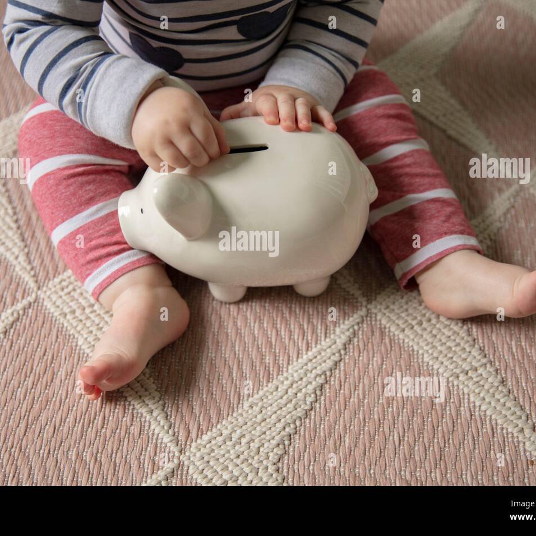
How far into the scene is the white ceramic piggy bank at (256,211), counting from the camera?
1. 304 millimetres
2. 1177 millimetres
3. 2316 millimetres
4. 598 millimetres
4
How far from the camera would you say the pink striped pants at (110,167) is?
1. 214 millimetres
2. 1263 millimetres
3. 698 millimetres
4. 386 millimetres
3
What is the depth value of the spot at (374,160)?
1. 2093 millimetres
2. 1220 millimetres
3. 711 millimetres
3
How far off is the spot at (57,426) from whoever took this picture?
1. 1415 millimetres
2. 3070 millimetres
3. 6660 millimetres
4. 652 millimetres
4
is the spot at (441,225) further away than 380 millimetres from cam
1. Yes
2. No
1
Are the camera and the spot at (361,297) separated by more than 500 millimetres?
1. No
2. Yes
2
